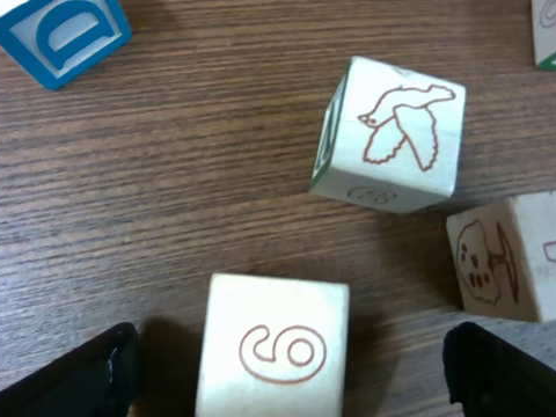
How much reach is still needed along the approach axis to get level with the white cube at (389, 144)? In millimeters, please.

Something like 17 mm.

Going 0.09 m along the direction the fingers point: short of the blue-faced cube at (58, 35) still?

Nope.

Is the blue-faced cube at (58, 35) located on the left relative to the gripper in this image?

Yep.

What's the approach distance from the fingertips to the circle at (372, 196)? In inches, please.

1.0 in from the fingertips.

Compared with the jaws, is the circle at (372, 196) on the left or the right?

Right, no doubt.

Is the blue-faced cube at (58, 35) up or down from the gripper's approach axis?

Shift up.

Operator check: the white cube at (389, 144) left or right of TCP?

Easy: right.

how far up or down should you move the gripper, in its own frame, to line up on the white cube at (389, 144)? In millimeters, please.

Move 46 mm up.

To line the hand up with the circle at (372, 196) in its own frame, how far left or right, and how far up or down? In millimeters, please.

The gripper should go 21 mm right and 30 mm up.

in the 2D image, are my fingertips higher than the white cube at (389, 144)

Nope.

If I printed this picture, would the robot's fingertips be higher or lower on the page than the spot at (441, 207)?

In the picture, the robot's fingertips appear lower than the spot at (441, 207).

